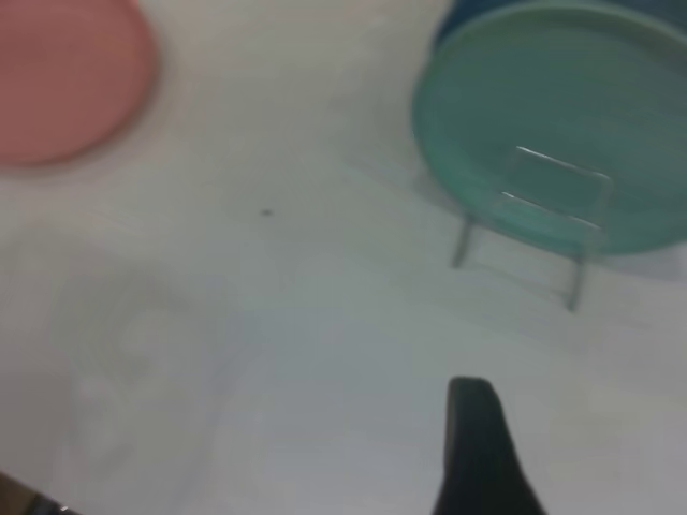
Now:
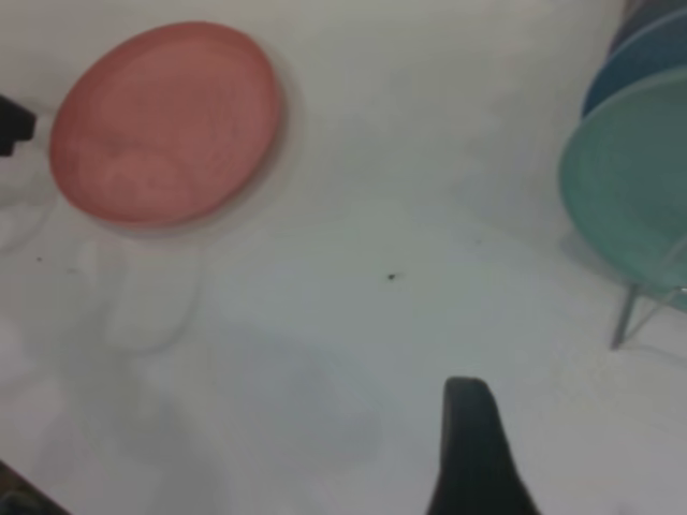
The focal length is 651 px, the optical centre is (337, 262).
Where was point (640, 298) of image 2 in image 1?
[476, 227]
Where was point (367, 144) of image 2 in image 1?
[241, 97]
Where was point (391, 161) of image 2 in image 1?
[263, 113]
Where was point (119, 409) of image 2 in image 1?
out of view
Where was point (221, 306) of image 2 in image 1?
[99, 242]
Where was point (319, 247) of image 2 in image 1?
[197, 188]
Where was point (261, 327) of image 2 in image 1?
[141, 261]
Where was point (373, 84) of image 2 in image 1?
[244, 44]
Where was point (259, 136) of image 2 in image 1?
[134, 86]
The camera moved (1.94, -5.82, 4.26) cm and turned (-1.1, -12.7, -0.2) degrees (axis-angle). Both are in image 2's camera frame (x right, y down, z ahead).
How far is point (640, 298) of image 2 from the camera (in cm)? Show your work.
Same point in image 1: (476, 227)
Lens distortion: small
With the camera's turn undone = (476, 227) rotated by (1.1, 12.7, 0.2) degrees = (638, 212)
Disparity in y = 212 - 298 = -86 px
Pixels from centre = 212 - 262 = -50 px
Depth = (focal length * move down - pixels from centre * move ahead) / disparity = (651 * (-5.82) - (-50) * 4.26) / (-86) = (-3788.82 - (-213)) / (-86) = -3575.82 / (-86) = 41.6 cm
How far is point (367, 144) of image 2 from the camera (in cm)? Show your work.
Same point in image 1: (241, 97)
Lens distortion: small
With the camera's turn undone = (241, 97) rotated by (1.1, 12.7, 0.2) degrees = (387, 85)
Disparity in y = 85 - 144 = -59 px
Pixels from centre = 85 - 262 = -177 px
Depth = (focal length * move down - pixels from centre * move ahead) / disparity = (651 * (-5.82) - (-177) * 4.26) / (-59) = (-3788.82 - (-754.02)) / (-59) = -3034.8 / (-59) = 51.4 cm
